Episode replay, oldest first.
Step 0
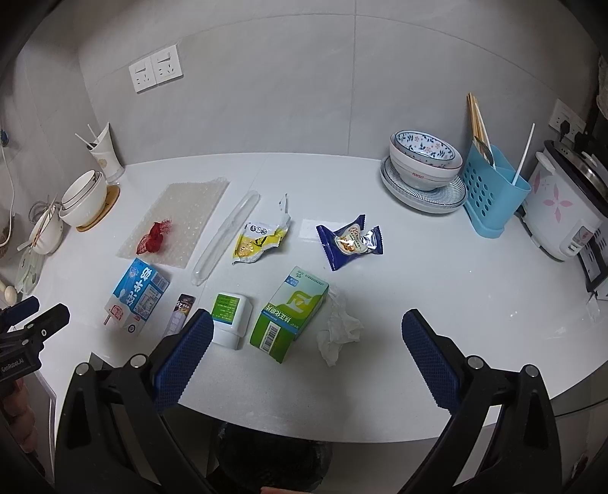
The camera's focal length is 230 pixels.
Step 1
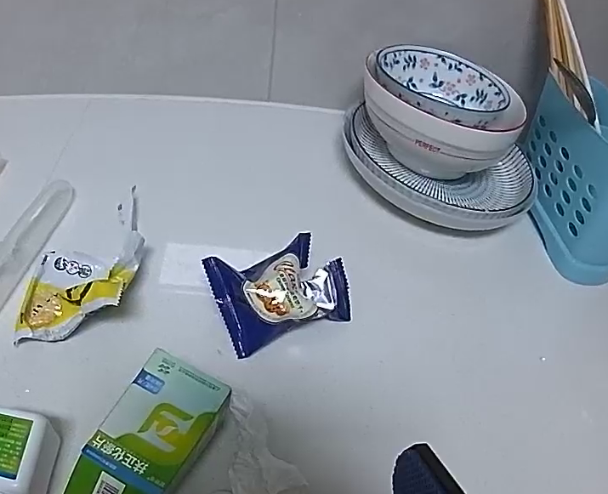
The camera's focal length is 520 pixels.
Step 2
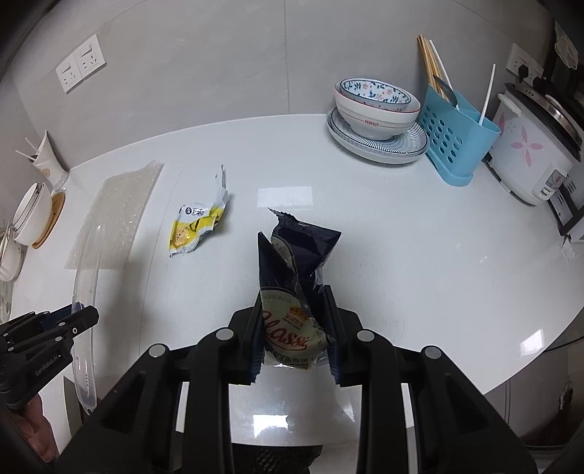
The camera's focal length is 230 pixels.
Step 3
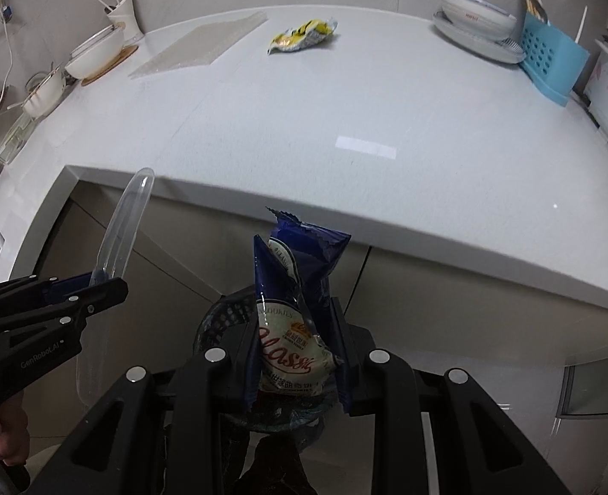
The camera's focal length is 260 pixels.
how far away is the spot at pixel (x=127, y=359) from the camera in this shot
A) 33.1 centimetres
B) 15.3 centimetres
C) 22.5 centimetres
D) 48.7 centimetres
D
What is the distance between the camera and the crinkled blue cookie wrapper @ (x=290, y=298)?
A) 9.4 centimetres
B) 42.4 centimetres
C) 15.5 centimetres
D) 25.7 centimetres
A
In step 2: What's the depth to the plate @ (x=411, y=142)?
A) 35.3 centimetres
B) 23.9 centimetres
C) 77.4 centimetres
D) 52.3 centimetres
A
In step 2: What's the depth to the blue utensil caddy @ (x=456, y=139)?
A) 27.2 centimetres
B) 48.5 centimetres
A
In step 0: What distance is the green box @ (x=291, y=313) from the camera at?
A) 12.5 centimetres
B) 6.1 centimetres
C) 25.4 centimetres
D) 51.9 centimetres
C
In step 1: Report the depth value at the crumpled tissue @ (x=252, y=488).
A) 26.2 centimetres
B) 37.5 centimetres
A
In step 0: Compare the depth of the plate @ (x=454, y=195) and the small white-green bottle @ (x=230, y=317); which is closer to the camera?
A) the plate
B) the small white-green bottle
B
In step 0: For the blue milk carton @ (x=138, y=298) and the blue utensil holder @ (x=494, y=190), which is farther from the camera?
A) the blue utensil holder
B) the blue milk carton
A
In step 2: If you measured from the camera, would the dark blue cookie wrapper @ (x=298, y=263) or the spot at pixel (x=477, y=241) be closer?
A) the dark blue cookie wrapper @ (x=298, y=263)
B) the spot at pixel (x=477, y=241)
A
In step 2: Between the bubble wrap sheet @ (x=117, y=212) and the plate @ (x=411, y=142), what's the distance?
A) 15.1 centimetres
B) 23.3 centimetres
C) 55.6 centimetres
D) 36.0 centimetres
C
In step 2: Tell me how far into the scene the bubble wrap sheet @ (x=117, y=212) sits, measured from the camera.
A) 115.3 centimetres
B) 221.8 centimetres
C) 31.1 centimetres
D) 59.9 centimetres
C
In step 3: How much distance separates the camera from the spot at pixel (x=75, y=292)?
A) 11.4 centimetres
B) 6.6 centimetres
A
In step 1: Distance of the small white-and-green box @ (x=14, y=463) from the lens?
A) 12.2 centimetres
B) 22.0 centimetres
B
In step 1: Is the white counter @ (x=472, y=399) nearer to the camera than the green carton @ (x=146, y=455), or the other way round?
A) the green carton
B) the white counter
A
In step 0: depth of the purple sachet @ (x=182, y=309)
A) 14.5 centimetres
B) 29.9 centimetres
B
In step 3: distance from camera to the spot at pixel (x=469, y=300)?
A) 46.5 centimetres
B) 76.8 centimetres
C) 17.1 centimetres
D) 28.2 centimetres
D
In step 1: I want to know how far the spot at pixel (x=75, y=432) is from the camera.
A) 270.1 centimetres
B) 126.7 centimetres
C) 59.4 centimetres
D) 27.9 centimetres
D
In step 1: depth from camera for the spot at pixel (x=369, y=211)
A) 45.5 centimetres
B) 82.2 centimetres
A
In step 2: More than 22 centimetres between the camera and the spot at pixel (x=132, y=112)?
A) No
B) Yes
B
